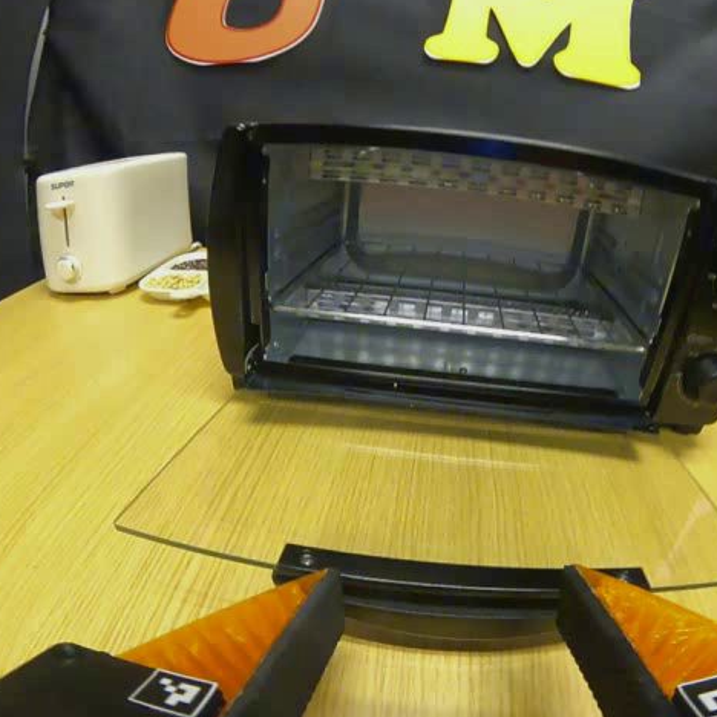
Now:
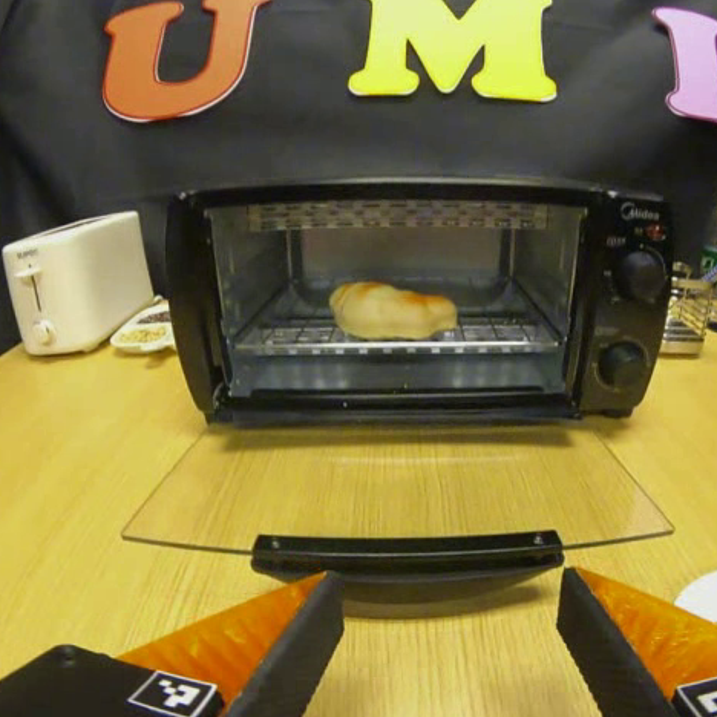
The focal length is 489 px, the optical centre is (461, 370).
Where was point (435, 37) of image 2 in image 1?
[520, 10]
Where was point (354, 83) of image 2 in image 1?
[431, 46]
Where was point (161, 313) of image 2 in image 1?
[198, 260]
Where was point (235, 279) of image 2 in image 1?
[285, 229]
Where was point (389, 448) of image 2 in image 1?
[438, 440]
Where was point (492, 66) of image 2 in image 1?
[577, 46]
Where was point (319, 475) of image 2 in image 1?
[355, 464]
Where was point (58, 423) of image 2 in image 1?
[67, 372]
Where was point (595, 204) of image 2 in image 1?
[709, 197]
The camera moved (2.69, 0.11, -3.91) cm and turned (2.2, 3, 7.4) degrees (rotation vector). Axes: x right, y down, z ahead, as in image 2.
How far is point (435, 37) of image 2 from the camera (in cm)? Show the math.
Match in image 1: (520, 10)
Lens distortion: too large to triangulate
Depth by eye ≈ 61.2 cm
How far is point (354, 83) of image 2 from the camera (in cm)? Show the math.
Match in image 1: (431, 46)
Lens distortion: too large to triangulate
Depth by eye ≈ 62.5 cm
